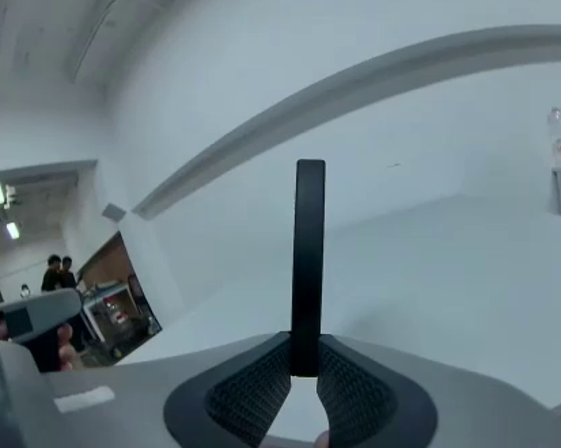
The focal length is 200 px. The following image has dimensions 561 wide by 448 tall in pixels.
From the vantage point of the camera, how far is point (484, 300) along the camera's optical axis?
17.1 cm

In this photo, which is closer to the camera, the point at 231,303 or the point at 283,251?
the point at 231,303

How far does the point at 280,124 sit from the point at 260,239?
712 millimetres

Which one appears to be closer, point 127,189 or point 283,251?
point 283,251

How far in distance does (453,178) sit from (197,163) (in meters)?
1.542

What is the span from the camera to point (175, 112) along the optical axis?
130.0 cm

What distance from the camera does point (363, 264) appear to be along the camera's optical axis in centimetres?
45.3

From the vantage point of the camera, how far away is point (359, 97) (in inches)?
34.23

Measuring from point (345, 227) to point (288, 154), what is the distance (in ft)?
1.674

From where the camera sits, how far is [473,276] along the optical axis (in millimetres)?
223

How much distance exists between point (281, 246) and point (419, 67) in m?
1.193

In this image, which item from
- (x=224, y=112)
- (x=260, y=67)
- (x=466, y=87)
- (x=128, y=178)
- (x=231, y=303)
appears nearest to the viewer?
(x=231, y=303)

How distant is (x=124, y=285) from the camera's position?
2.629m

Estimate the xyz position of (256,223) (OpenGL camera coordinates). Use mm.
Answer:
(-157, 5, -1321)

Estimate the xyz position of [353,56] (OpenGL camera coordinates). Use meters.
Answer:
(0.303, 0.768, -0.749)

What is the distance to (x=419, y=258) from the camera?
36.1 centimetres

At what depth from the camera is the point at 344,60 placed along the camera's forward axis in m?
0.773

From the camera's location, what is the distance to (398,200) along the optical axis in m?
0.897

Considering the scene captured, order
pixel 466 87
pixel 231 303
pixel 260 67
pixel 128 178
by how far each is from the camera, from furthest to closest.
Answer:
pixel 128 178 → pixel 260 67 → pixel 466 87 → pixel 231 303

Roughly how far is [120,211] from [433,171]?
8.376 feet

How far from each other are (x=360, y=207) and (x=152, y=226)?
75.96 inches

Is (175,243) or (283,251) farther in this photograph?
(175,243)

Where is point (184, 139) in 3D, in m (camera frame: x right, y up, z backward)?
(-0.660, 0.573, -1.311)
